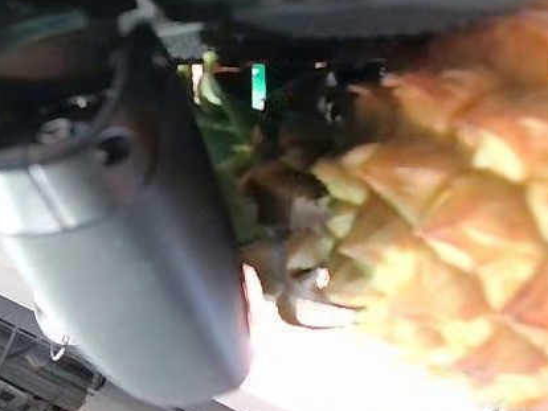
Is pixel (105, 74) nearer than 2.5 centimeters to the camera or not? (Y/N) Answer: N
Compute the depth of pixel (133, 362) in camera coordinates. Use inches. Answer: 3.0
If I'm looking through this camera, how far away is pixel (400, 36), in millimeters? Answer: 72
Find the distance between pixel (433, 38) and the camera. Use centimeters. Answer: 7.3
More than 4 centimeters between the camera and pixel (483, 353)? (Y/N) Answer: Y
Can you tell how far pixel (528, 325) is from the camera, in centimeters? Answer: 7.1
